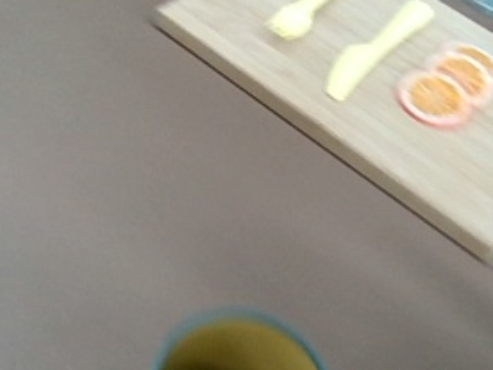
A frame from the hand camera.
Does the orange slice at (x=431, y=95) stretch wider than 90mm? No.
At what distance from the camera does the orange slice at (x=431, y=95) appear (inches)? ~22.1in.
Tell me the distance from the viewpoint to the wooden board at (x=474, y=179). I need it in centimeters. ~52.1cm.
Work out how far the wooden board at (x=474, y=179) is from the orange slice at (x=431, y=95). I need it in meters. ~0.084m.
